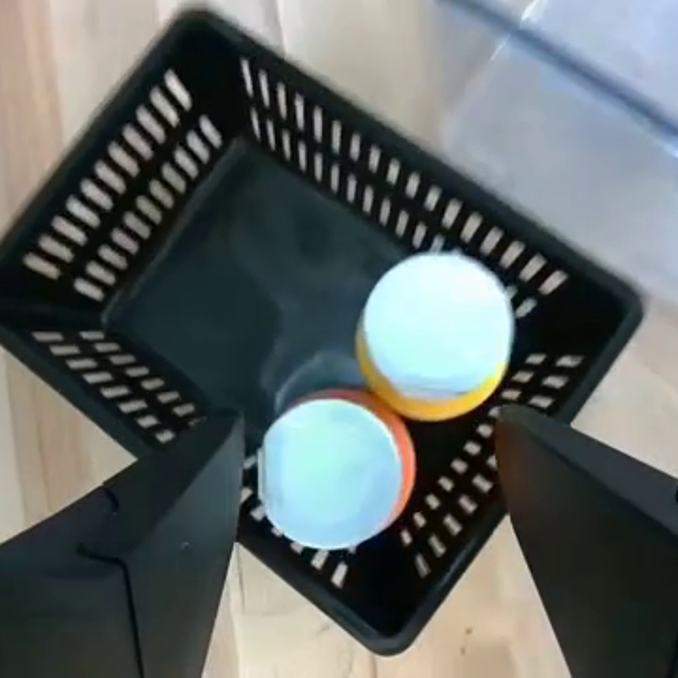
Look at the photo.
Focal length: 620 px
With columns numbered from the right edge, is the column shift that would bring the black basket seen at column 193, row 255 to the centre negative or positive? Negative.
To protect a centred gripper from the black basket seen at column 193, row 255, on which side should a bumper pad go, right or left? Left.
